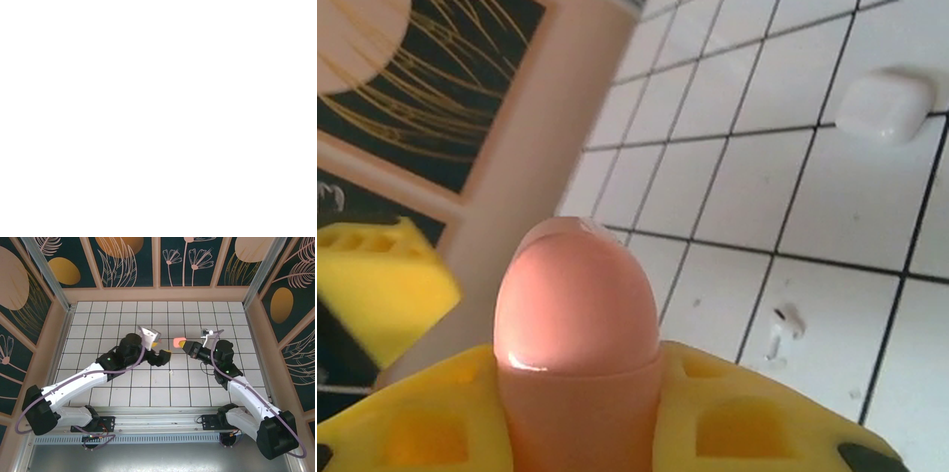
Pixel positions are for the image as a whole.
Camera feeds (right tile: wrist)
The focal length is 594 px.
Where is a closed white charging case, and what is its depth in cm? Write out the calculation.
Location: (886, 108)
Opposite edges: (845, 95), (924, 117)
Size in pixels = √((924 - 845)² + (117 - 95)²) = 82 px
Actual size ≈ 5.4 cm
Depth = focal length · actual size / size in pixels = 594 · 5.4 / 82 = 39.1 cm
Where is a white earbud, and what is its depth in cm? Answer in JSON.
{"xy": [781, 331], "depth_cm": 37.7}
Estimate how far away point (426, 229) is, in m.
0.798
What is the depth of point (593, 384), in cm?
7.0
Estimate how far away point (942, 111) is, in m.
0.347
